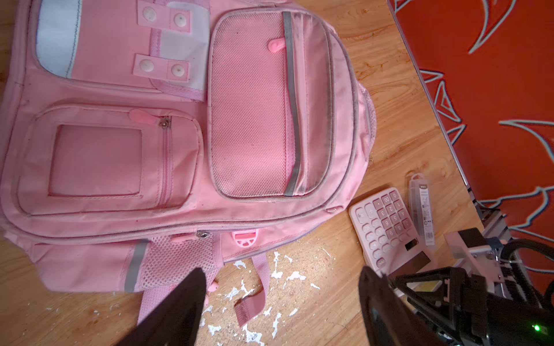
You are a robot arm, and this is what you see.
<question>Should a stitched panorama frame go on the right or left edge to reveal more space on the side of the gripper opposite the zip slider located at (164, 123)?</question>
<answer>right</answer>
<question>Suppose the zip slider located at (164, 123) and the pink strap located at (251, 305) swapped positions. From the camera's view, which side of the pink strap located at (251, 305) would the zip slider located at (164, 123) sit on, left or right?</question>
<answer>right</answer>
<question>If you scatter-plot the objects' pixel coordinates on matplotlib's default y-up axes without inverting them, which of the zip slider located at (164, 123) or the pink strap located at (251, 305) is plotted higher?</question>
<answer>the pink strap</answer>
